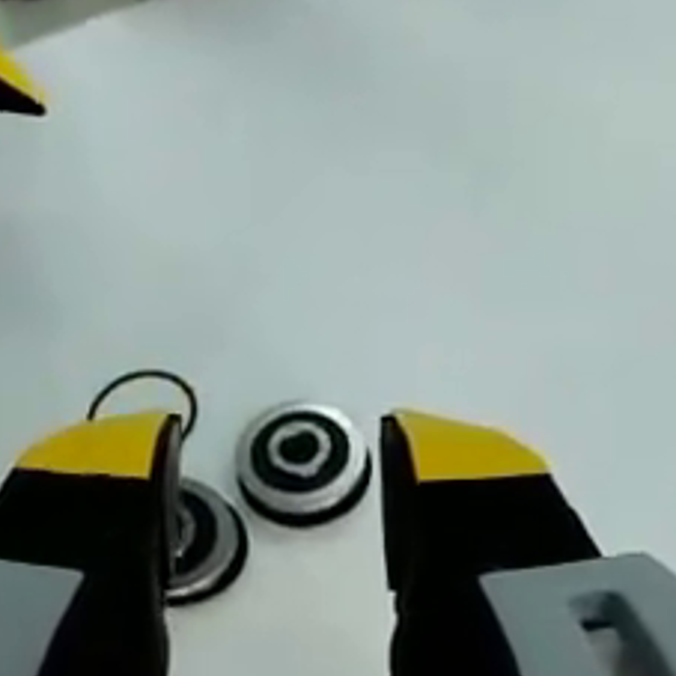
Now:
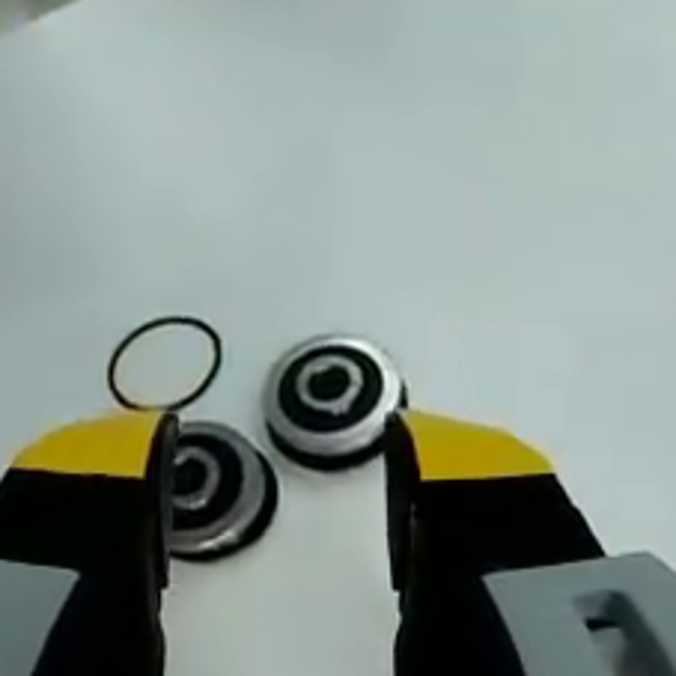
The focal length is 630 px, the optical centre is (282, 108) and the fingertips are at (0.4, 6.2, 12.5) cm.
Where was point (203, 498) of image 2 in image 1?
[180, 548]
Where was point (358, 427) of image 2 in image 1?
[326, 489]
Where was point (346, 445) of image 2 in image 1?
[315, 504]
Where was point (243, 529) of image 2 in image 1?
[216, 578]
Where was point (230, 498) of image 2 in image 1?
[205, 550]
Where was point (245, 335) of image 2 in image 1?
[220, 394]
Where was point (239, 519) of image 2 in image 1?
[213, 569]
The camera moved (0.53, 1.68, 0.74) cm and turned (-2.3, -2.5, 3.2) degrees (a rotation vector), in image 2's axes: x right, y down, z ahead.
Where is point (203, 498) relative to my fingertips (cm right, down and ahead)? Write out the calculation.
Same point in image 1: (180, 548)
Lens distortion: too large to triangulate
Depth ≈ 14.5 cm
Right of the camera ≈ -2.1 cm
Down from the camera ≈ 10.5 cm
Offset = (right, down, depth) − fingertips = (-2.1, 10.5, 14.5) − (0.4, 6.2, 12.5) = (-2.5, 4.3, 2.0) cm
Would closing now pinch that exact spot? no
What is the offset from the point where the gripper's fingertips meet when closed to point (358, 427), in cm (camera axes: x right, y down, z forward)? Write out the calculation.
Same point in image 1: (326, 489)
Lens distortion: too large to triangulate
Depth ≈ 15.8 cm
Right of the camera ≈ 2.1 cm
Down from the camera ≈ 8.8 cm
Offset = (right, down, depth) − fingertips = (2.1, 8.8, 15.8) − (0.4, 6.2, 12.5) = (1.7, 2.6, 3.3) cm
Would closing now pinch that exact spot? no
